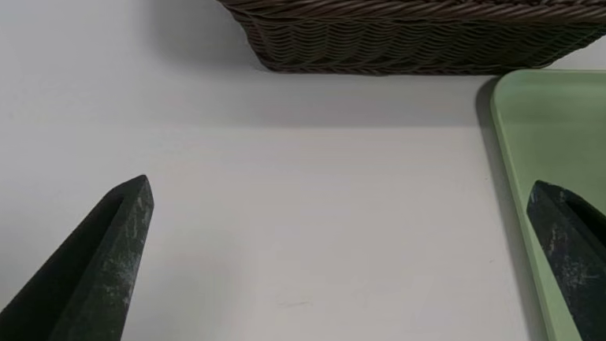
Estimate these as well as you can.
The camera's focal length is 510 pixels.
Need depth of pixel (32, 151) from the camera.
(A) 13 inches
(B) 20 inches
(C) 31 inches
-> (A) 13 inches
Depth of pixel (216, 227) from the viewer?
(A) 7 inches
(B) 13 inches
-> (B) 13 inches
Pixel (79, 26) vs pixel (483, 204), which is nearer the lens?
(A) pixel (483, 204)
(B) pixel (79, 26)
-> (A) pixel (483, 204)
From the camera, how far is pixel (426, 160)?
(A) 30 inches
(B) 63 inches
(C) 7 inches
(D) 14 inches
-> (D) 14 inches
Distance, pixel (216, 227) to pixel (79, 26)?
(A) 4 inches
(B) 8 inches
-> (B) 8 inches
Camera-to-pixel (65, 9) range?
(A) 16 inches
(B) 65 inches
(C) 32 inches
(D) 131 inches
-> (A) 16 inches
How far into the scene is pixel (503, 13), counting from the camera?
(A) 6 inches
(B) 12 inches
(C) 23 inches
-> (B) 12 inches
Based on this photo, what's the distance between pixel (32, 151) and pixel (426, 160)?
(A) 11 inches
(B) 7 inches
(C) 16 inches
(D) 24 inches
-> (A) 11 inches
